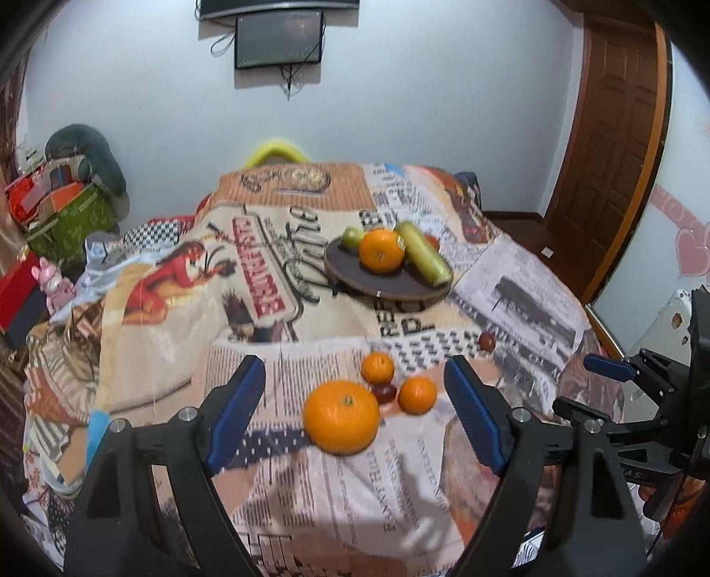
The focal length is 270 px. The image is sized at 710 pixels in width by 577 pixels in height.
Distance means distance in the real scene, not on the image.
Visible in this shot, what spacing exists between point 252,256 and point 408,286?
0.241 meters

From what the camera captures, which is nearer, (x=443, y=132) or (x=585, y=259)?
(x=443, y=132)

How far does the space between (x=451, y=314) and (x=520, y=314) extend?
0.421 feet

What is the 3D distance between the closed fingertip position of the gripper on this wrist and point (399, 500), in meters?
0.154

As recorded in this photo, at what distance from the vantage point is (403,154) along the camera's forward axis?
1.403 m

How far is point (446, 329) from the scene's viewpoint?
0.327m

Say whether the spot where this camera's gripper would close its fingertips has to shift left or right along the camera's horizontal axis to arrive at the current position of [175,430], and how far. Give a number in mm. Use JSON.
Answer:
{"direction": "left", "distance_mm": 55}

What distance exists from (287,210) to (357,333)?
325mm

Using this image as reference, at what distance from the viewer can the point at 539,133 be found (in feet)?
4.703

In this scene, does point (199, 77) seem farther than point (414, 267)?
Yes

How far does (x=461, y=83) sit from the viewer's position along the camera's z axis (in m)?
1.146

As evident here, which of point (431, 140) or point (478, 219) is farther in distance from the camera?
point (431, 140)

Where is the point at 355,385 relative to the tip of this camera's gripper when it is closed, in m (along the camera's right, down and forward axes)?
(0.000, 0.051, 0.094)

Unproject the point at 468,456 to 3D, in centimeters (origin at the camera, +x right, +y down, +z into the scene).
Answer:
(10.6, 16.0, 20.5)

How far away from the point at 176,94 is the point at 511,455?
1526mm

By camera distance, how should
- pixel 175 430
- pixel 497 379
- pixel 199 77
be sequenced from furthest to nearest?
pixel 199 77
pixel 497 379
pixel 175 430

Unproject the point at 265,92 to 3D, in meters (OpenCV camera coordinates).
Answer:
(-0.424, -0.908, 0.998)

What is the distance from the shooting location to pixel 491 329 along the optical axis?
0.343 metres

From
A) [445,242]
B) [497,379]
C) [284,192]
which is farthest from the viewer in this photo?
[284,192]

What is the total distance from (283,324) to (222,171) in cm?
124.0

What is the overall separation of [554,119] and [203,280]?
236.6 centimetres

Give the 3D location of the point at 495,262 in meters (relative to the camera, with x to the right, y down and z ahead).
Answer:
(0.251, -0.044, 0.446)

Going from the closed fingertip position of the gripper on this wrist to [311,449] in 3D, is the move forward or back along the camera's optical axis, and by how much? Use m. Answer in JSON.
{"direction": "forward", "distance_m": 0.078}

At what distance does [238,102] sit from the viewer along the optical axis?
0.989 metres

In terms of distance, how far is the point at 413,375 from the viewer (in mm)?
279

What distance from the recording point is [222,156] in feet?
3.749

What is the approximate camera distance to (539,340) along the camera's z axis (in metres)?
0.328
